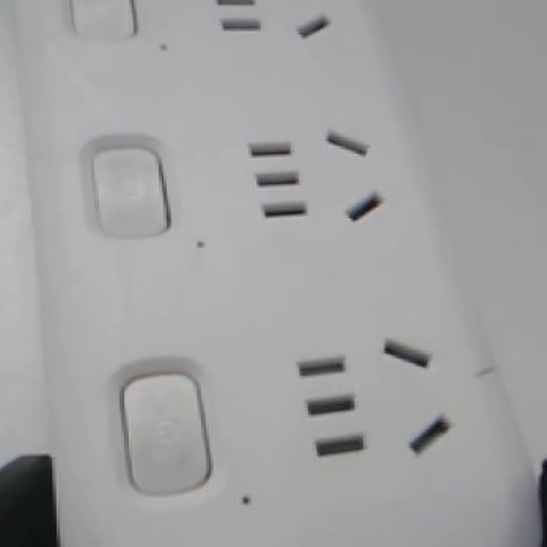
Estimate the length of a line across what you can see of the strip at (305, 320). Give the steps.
Actual span ≈ 6.8 cm
Edge pixels: (45, 343), (472, 306)
Span in the image = √((472 − 45)² + (343 − 306)²) = 429 px
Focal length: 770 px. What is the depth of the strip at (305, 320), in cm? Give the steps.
Distance = focal length × actual span / span in the image = 770 × 6.8 / 429 = 12.2 cm
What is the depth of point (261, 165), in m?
0.133
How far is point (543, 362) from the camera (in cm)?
16.2
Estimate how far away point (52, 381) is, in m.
0.115
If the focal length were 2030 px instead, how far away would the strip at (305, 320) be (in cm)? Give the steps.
Distance = focal length × actual span / span in the image = 2030 × 6.8 / 429 = 32.2 cm
